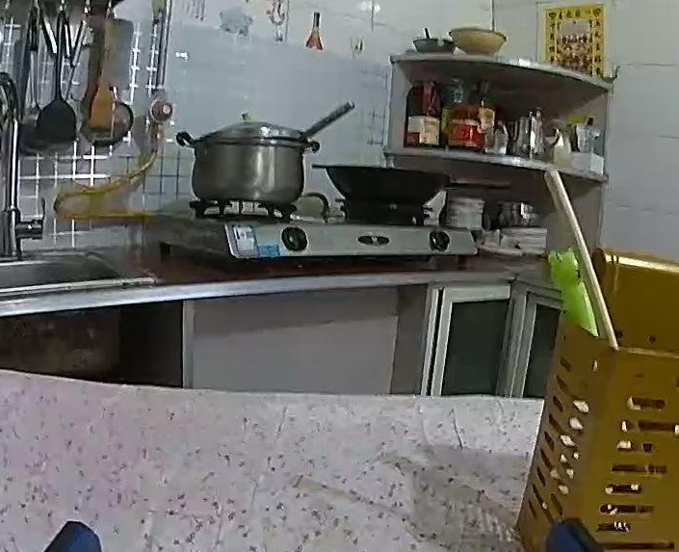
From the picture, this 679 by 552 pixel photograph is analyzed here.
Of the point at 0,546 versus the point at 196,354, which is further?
the point at 196,354

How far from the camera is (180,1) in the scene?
1.424 meters

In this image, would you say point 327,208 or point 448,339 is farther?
point 327,208

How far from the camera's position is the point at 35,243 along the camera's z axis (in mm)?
1232

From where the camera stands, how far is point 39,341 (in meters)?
0.873

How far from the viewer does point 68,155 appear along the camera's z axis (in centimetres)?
127.9

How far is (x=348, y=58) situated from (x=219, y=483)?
1.684 meters

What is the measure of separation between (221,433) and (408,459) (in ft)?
0.434

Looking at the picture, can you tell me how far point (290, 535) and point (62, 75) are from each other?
125.7cm

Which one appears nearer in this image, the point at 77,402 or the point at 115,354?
the point at 77,402

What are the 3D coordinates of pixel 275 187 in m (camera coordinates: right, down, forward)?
(-0.132, -0.189, 1.244)

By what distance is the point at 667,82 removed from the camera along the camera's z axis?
1661mm

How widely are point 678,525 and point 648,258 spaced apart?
0.472 ft

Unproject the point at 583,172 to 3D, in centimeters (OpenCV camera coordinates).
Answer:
(78.8, -35.5, 181.0)

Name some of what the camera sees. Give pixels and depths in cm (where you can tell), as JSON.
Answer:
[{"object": "sink", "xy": [1, 279]}, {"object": "yellow perforated utensil holder", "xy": [676, 467], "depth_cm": 23.1}, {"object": "wooden chopstick", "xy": [583, 259]}, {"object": "pot", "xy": [247, 168], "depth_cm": 121.1}]

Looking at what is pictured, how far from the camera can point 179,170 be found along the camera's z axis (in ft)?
4.922

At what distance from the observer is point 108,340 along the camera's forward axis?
98.2 cm

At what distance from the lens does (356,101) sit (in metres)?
1.852
